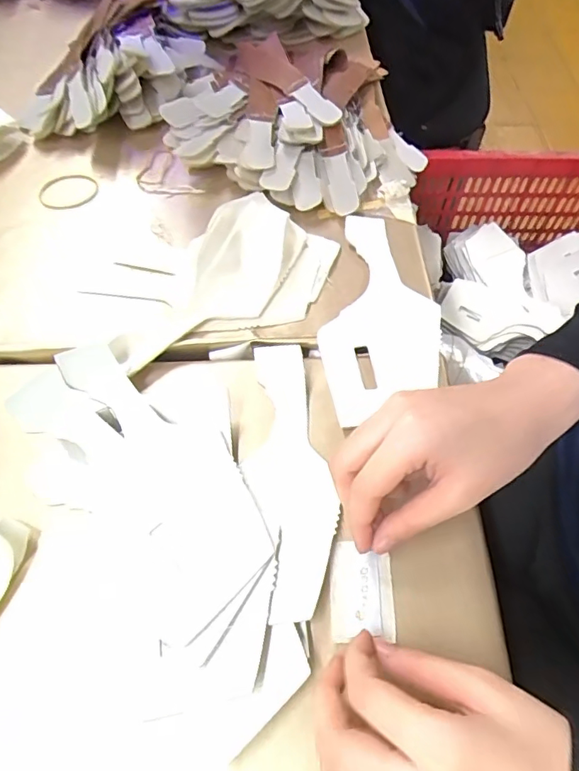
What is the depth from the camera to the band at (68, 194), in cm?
45.5
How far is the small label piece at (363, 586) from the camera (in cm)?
29.4
